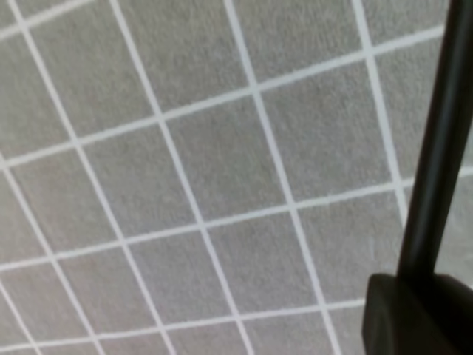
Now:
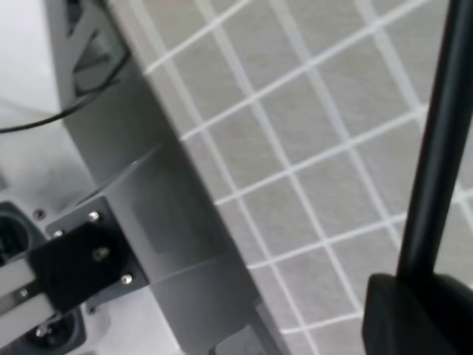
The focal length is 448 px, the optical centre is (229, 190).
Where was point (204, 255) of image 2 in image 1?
out of view
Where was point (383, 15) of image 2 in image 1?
out of view
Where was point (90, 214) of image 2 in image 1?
out of view
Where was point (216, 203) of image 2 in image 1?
out of view
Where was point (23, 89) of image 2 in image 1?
out of view
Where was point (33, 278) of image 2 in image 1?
out of view
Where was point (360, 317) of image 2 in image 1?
[54, 328]
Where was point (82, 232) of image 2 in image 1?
out of view
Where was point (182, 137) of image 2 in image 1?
out of view
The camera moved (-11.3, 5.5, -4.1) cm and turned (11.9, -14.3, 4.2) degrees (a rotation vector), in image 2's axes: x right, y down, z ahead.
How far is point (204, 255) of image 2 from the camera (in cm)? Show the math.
In image 1: out of view, so can't triangulate
Depth ≈ 46.1 cm
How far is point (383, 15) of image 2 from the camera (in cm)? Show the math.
In image 1: out of view, so can't triangulate
Depth ≈ 24.4 cm
